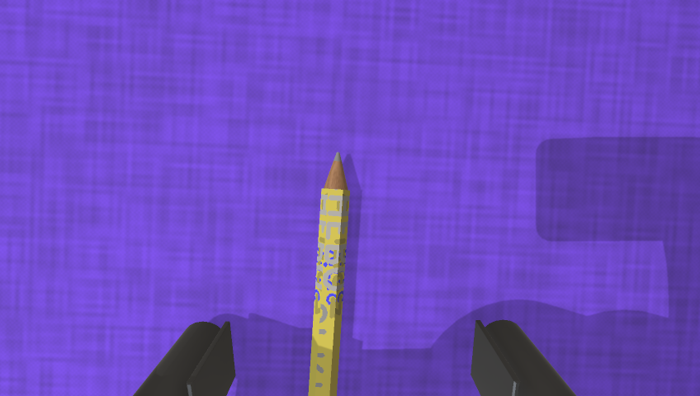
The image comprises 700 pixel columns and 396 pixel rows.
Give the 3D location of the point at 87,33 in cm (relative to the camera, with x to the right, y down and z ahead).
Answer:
(-8.3, -5.2, 10.1)

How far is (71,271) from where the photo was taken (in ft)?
0.34

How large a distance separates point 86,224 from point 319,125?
0.08m

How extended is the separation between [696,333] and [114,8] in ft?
0.72

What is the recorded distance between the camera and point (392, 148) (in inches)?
4.12

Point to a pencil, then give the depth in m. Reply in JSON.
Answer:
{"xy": [329, 282], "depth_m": 0.097}

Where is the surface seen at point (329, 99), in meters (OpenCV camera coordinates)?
(-0.007, -0.032, 0.104)

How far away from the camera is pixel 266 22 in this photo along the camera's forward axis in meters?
0.10

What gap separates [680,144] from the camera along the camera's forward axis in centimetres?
10.7

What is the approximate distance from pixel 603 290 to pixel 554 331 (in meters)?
0.02

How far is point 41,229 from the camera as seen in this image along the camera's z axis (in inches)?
4.03

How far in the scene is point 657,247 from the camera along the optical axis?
10.8cm

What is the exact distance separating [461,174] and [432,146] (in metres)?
0.01

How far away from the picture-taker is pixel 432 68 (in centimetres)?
10.4

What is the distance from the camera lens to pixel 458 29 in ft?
0.34
